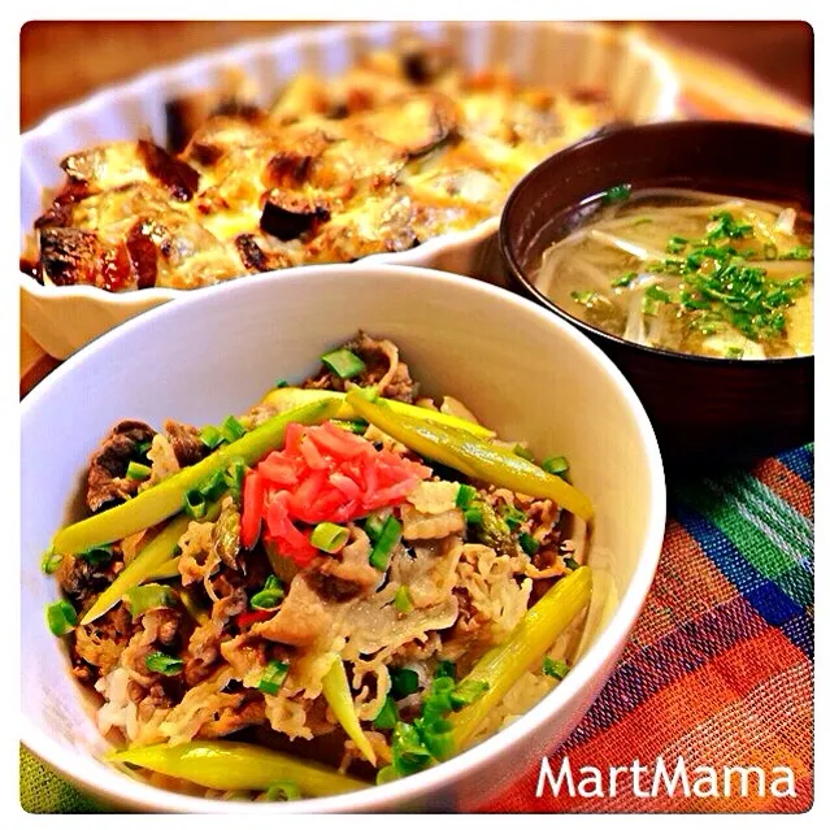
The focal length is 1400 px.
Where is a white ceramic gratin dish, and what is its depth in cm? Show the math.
Position in the image: (281, 64)
Edge pixels: (21, 214), (644, 43)
Span in the image = sqrt((644 - 21)^2 + (214 - 43)^2) = 646 px
True span ≈ 22.1 cm
Depth = focal length * true span / span in the image = 1400 * 22.1 / 646 = 47.9 cm
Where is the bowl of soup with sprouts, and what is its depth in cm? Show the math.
Position in the image: (685, 273)
Edge pixels: (596, 138), (794, 444)
Span in the image = sqrt((794 - 596)^2 + (444 - 138)^2) = 364 px
True span ≈ 11.7 cm
Depth = focal length * true span / span in the image = 1400 * 11.7 / 364 = 45.0 cm
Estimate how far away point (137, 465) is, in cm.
37.6
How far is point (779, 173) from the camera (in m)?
0.46
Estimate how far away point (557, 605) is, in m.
0.36
